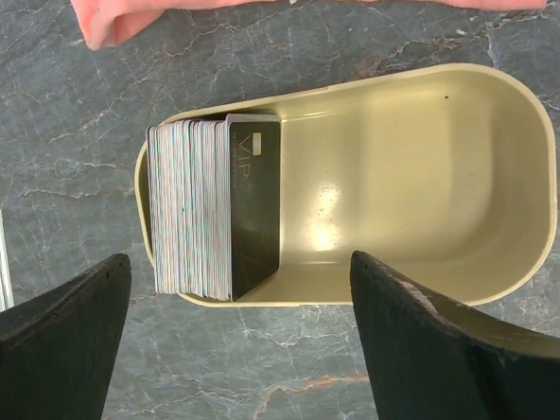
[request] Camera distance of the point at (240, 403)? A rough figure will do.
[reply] 27 cm
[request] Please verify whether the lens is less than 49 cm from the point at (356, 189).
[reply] yes
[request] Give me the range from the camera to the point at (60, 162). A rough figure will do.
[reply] 27 cm
